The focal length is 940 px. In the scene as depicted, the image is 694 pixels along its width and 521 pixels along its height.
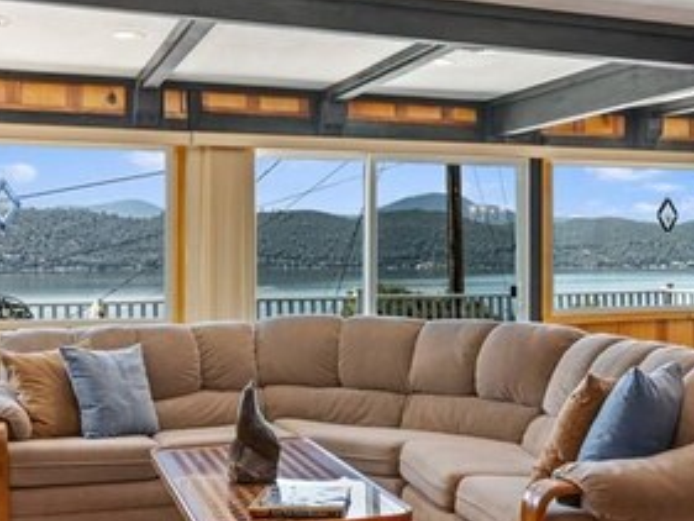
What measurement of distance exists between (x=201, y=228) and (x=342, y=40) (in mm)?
1978

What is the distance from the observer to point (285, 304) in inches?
272

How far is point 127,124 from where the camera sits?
631 cm

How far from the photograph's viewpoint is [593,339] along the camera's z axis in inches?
166

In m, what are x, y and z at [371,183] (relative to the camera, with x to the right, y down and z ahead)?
(0.19, -0.57, 6.98)

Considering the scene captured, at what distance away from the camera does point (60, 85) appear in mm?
6180

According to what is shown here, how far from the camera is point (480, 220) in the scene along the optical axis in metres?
7.42

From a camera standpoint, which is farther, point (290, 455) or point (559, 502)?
point (290, 455)

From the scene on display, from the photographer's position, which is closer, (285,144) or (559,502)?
(559,502)

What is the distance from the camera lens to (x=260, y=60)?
5632mm

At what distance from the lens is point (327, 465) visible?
363 cm

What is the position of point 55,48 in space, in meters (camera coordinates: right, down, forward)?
(-1.64, -1.19, 5.30)

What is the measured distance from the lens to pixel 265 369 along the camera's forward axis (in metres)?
5.12

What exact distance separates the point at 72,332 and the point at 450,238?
331cm

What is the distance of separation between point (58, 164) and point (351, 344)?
8.57 ft

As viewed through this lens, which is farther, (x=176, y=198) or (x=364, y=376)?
(x=176, y=198)

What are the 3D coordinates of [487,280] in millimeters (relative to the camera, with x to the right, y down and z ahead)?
(1122, 159, 7437)

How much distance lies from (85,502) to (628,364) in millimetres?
2406

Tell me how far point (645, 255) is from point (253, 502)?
5838 millimetres

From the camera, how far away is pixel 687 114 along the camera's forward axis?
774 cm

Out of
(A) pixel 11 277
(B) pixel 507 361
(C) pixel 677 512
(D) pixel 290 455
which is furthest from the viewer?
(A) pixel 11 277

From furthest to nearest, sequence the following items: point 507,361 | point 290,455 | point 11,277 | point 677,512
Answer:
point 11,277 → point 507,361 → point 290,455 → point 677,512

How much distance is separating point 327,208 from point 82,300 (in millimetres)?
1866
